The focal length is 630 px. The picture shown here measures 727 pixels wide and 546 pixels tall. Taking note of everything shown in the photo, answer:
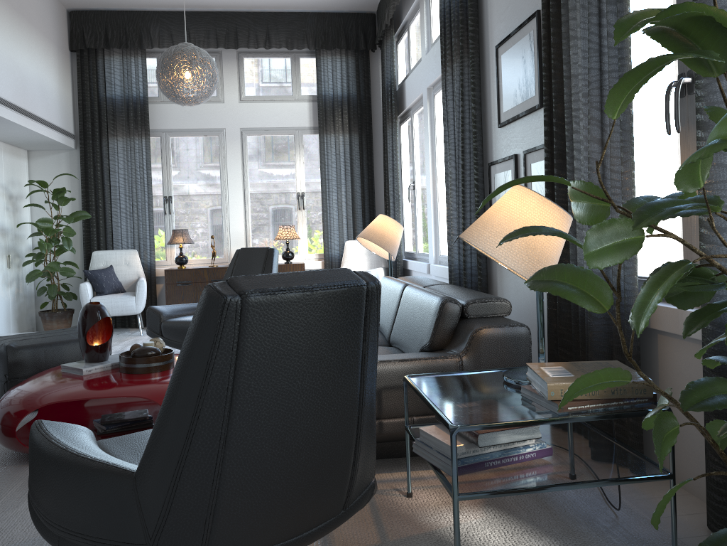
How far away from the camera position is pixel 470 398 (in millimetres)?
1795

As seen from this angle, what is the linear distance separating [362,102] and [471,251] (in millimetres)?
3452

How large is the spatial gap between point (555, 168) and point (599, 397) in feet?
4.19

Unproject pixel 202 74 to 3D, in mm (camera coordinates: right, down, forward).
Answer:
(-1318, -1420, 5156)

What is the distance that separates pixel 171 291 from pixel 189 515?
5317mm

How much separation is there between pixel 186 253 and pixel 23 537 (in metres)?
5.02

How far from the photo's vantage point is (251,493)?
49.0 inches

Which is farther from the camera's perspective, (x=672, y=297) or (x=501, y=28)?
(x=501, y=28)

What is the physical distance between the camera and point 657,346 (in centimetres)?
221

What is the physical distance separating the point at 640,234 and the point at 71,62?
681 cm

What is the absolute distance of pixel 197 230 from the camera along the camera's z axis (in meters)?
6.81

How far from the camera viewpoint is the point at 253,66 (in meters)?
6.86

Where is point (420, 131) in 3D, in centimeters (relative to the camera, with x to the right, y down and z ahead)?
(53, -108, 582)

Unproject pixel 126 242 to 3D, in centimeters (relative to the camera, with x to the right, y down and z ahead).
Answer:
(-247, -5, 656)

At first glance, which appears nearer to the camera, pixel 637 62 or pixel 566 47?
pixel 637 62

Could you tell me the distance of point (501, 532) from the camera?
1840mm

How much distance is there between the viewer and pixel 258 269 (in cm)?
461

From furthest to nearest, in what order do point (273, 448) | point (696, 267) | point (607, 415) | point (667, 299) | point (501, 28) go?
point (501, 28), point (607, 415), point (273, 448), point (667, 299), point (696, 267)

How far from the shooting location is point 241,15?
6.65m

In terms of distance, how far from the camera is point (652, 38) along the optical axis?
3.30 ft

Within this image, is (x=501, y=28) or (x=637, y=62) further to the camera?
(x=501, y=28)

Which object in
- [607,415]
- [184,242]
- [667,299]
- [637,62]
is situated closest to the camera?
[667,299]

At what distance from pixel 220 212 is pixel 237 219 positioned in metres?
0.20
